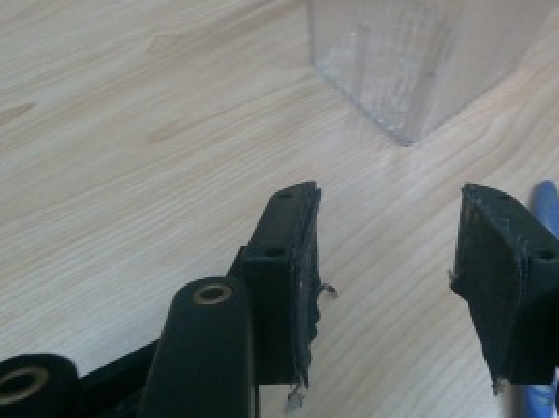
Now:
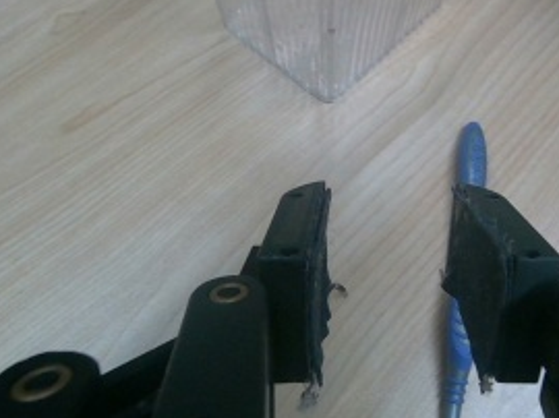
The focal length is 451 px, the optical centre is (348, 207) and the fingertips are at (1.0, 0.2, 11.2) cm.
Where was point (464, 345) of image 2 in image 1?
[541, 404]
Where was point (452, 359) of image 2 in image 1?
out of view
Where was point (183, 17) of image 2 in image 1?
[272, 51]
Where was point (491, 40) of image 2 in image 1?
out of view
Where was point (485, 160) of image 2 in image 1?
out of view
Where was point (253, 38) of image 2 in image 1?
[339, 77]
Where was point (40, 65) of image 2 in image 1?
[134, 78]
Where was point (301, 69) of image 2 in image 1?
[384, 111]
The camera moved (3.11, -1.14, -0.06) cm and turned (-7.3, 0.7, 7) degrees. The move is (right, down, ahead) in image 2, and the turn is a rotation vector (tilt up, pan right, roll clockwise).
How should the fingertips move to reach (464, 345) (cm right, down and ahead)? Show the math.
Match in image 1: (541, 404)
Lens distortion: small
Corrected for the turn = (541, 404) rotated by (7.3, -0.7, -7) degrees = (545, 315)
Disparity in x = 545 - 464 = 81 px
Pixels from centre = 545 - 348 = 197 px
Depth = (focal length × move right - pixels from centre × move ahead) / disparity = (451 × 3.11 - 197 × (-0.06)) / 81 = (1402.61 - (-11.82)) / 81 = 1414.43 / 81 = 17.5 cm
Right of the camera = (x - centre x) × depth / focal length = (464 - 348) × 17.5 / 451 = 4.5 cm
Down from the camera = (y - centre y) × depth / focal length = (345 - 207) × 17.5 / 451 = 5.4 cm
Offset = (right, down, depth) - fingertips = (4.5, 5.4, 17.5) - (1.0, 0.2, 11.2) = (3.5, 5.2, 6.3) cm
Between the fingers? no
